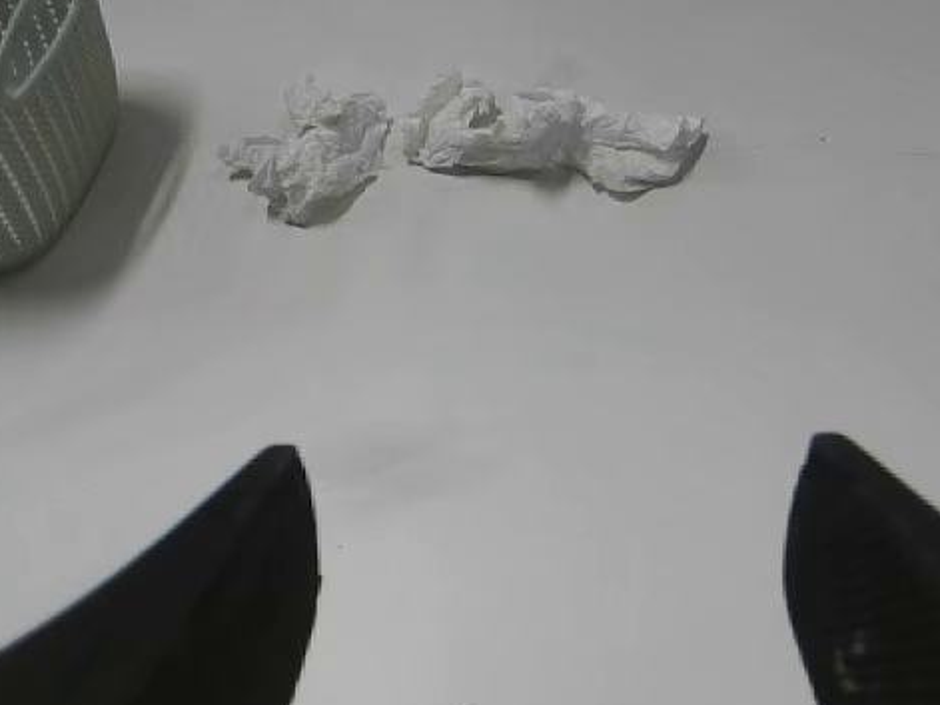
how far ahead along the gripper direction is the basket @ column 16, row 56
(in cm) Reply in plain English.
31.2 cm from the fingertips.
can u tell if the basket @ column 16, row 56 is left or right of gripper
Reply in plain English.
Looks like left.
